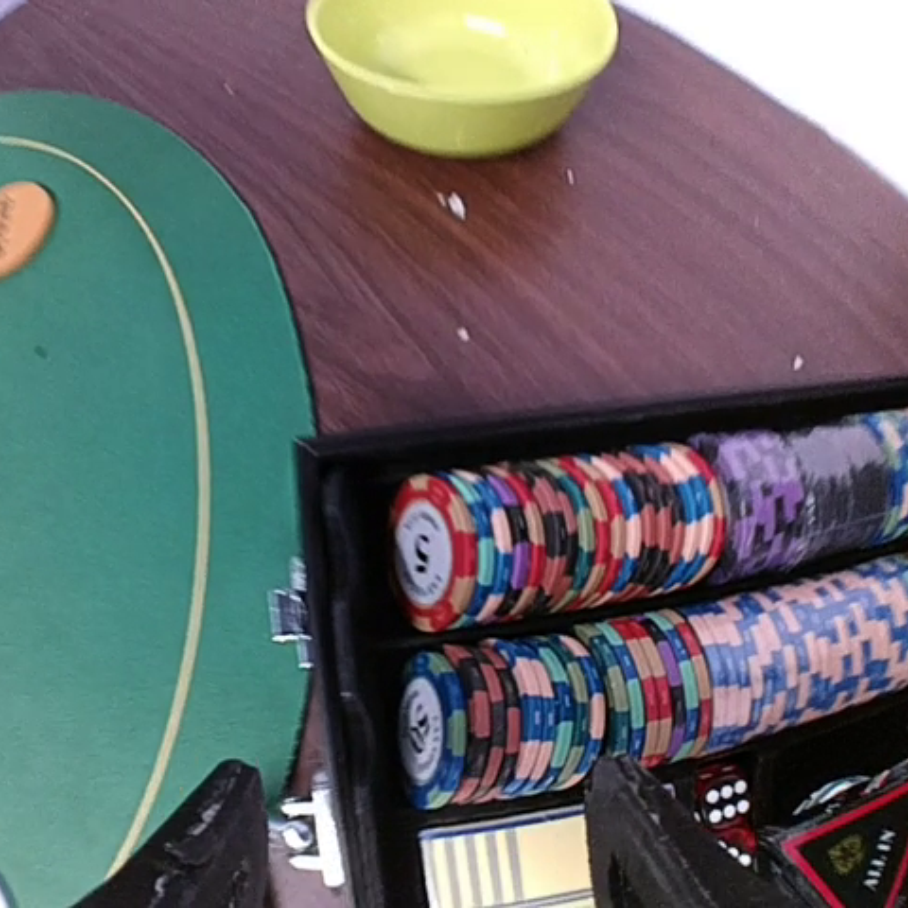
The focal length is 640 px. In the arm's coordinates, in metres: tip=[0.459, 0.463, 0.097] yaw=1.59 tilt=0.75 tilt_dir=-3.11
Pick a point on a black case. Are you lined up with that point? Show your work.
Black case: at (350, 473)
Spot straight below the gripper: (427, 758)
Offset right in the image ≈ -0.018 m
Offset up in the image ≈ 0.071 m
Image right, in the arm's axes = (cos(yaw), sin(yaw)) = (cos(1.59), sin(1.59)) = (-0.019, 1.000)
Image up, in the arm's axes = (-sin(yaw), cos(yaw)) = (-1.000, -0.019)
Move = offset right × image right + offset up × image up = -0.018 × (-0.019, 1.000) + 0.071 × (-1.000, -0.019) = (-0.071, -0.019) m
New position = tip + move = (0.459, 0.463) + (-0.071, -0.019) = (0.388, 0.444) m
Distance to move = √((-0.071)² + (-0.019)²) = 0.073 m
Lined up (within 0.02 m)? 0.073 ≥ 0.02, so no
